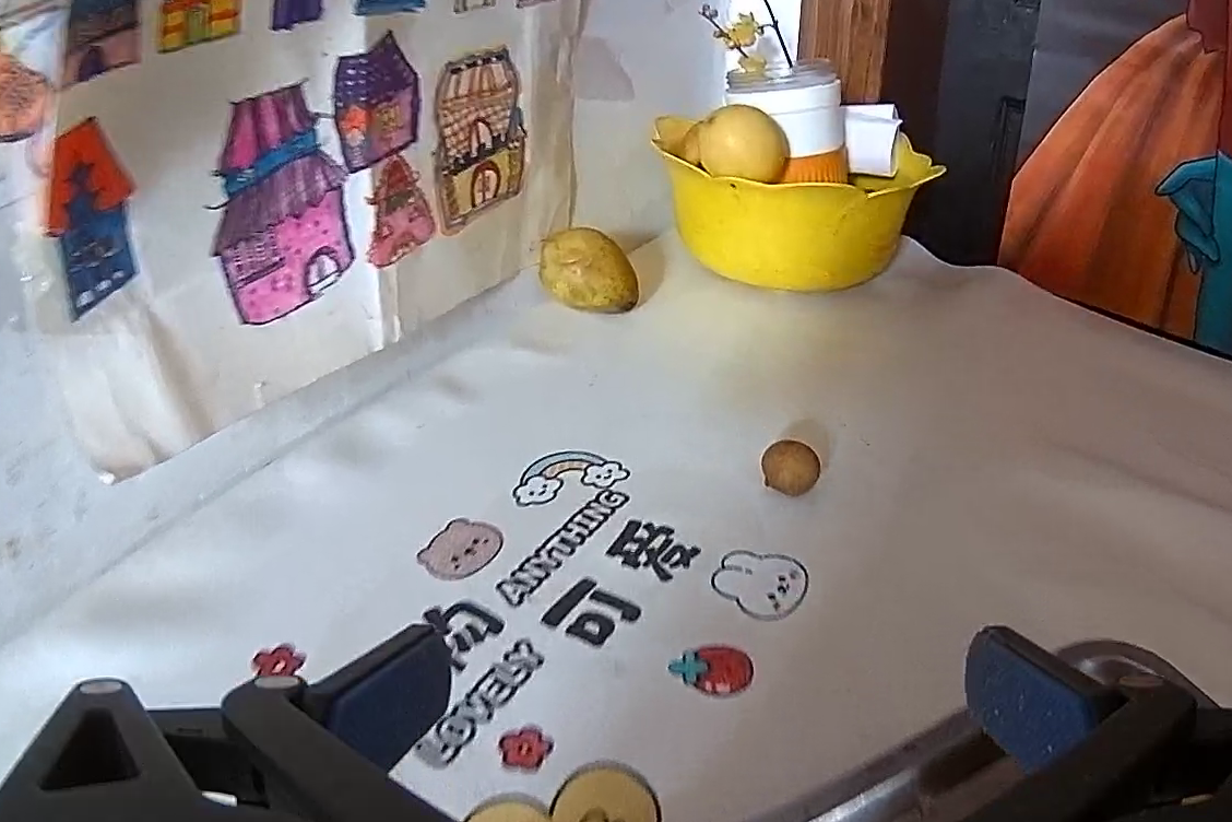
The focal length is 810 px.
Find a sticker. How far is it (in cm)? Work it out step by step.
Location: (769, 584)
Opposite edges: (721, 562), (801, 602)
Size in pixels = sqrt((801 - 721)**2 + (602 - 562)**2) = 89 px
Actual size ~ 4.0 cm
Depth = focal length * actual size / size in pixels = 810 * 4.0 / 89 = 36.4 cm
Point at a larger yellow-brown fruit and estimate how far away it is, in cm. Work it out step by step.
Location: (739, 140)
Opposite edges: (690, 135), (789, 148)
Size in pixels = sqrt((789 - 690)**2 + (148 - 135)**2) = 100 px
Actual size ~ 6.5 cm
Depth = focal length * actual size / size in pixels = 810 * 6.5 / 100 = 52.6 cm
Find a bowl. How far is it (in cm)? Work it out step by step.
Location: (794, 233)
Opposite edges: (673, 200), (905, 216)
Size in pixels = sqrt((905 - 673)**2 + (216 - 200)**2) = 233 px
Actual size ~ 16.8 cm
Depth = focal length * actual size / size in pixels = 810 * 16.8 / 233 = 58.4 cm
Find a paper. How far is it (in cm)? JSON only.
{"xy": [315, 119], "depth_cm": 34.1}
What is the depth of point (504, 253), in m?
0.50
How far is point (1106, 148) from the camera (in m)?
0.75
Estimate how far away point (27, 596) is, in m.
0.27
